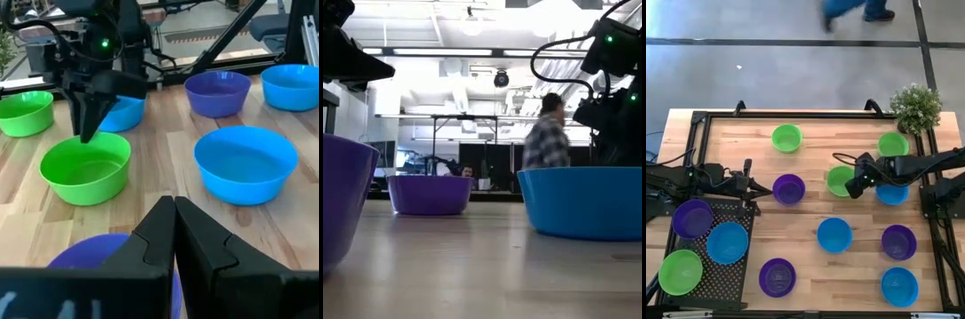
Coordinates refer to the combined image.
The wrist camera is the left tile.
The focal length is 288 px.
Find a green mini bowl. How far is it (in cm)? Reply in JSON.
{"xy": [86, 168], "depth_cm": 42.8}
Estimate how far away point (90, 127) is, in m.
0.402
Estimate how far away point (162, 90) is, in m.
0.645
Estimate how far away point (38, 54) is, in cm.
34.0
